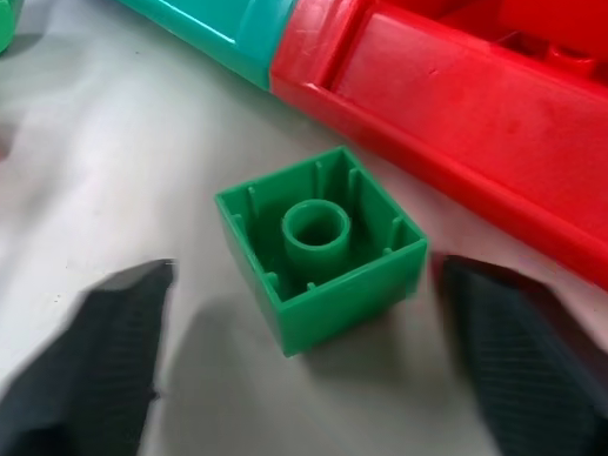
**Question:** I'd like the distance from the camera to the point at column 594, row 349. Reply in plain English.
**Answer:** It's about 7 centimeters away.

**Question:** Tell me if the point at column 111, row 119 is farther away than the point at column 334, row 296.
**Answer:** yes

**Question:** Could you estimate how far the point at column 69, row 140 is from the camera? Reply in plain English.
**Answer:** Its depth is about 14 centimeters.

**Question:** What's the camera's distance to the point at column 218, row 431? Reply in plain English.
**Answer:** It's roughly 9 centimeters from the lens.

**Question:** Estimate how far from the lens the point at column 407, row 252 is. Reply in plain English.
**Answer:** Somewhere near 8 centimeters.

